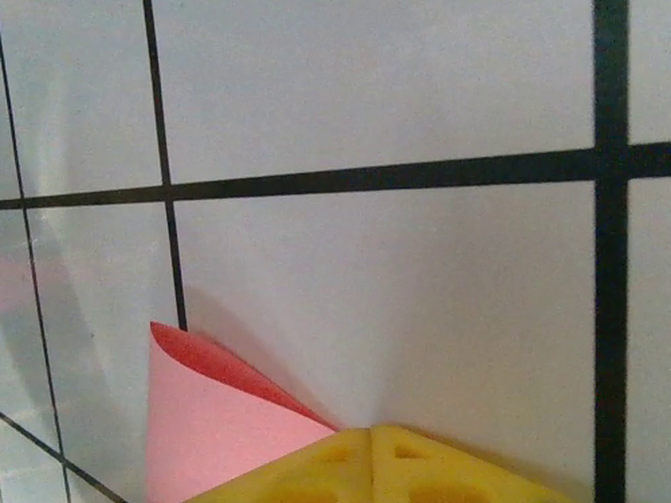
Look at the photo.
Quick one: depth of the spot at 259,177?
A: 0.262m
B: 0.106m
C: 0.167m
B
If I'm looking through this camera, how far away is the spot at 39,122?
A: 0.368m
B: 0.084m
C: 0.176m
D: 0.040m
C
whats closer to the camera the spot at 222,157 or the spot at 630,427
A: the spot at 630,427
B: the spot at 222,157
A
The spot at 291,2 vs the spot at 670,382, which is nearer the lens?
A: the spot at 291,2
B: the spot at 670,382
B
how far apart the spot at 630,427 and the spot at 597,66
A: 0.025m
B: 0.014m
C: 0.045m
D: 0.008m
C
